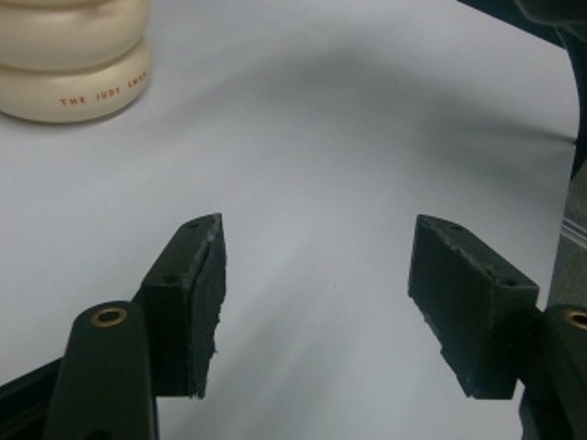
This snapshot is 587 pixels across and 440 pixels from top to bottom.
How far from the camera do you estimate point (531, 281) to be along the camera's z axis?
73 millimetres

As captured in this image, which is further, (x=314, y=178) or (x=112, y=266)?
(x=314, y=178)

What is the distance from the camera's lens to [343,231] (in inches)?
8.84

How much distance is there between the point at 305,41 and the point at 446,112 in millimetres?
132

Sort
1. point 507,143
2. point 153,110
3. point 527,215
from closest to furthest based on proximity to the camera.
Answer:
point 153,110 → point 527,215 → point 507,143

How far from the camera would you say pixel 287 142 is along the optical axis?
0.257m

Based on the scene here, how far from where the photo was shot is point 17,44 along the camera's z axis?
18.2 cm

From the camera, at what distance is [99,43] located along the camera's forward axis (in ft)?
0.646

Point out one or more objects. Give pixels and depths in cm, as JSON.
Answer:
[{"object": "cup", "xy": [52, 63], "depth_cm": 19.2}]

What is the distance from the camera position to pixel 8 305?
6.30 inches

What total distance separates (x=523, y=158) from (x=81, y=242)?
309 millimetres

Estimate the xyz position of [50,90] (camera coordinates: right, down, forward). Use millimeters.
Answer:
(-126, -67, 202)

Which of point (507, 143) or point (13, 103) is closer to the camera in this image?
point (13, 103)

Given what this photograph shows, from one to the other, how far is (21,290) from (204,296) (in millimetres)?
131

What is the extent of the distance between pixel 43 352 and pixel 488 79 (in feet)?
1.310

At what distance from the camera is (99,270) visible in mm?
178

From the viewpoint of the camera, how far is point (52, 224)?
0.186 metres

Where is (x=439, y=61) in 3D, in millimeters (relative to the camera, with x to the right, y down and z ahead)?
(135, -147, 371)
